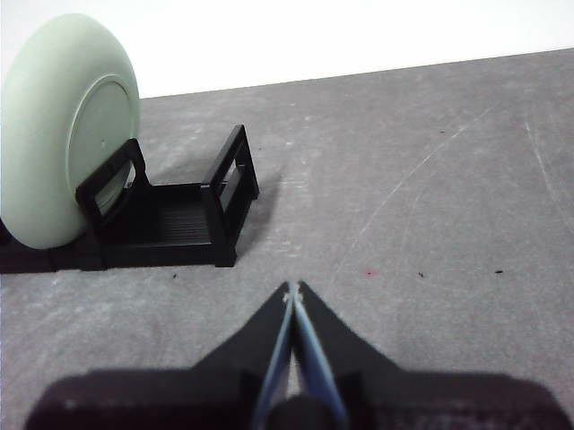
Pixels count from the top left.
From the look of it, point (142, 196) is 42.9 centimetres from the camera.
From the look of it, point (552, 112) is 48.7 centimetres from the camera.
From the look of it, point (178, 117) is 67.7 centimetres from the camera.
From the look of it, point (122, 190) is 40.8 centimetres from the camera.
From the look of it, point (529, 186) is 36.8 centimetres from the camera.
From the look of it, point (118, 383) is 5.5 centimetres from the camera.
The distance from the camera to point (422, 349) is 24.6 centimetres.
